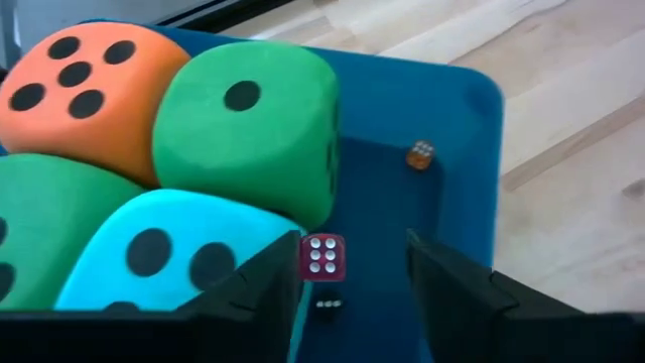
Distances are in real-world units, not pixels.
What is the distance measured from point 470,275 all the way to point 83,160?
16.4cm

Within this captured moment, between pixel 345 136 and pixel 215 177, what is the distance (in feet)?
0.379

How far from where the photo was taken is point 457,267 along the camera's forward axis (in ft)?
0.251

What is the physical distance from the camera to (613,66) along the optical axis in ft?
0.776

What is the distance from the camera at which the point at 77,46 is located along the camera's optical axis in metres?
0.165

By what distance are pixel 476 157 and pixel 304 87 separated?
95mm

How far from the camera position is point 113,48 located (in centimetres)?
16.1

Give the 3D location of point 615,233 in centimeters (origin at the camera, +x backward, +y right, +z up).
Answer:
(-18.7, 16.8, -2.9)

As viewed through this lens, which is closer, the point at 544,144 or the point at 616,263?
the point at 616,263

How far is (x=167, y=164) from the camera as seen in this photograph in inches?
5.41

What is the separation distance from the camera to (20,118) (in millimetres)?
147

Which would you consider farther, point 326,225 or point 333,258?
point 326,225

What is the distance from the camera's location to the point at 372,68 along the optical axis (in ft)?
0.568

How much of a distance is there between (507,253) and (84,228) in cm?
20.9

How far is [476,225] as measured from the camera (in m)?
0.144

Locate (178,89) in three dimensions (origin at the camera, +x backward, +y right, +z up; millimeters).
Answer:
(-149, -67, 44)

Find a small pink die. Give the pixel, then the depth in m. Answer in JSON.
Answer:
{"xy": [324, 256], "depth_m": 0.102}

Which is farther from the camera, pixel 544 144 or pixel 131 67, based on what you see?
pixel 544 144
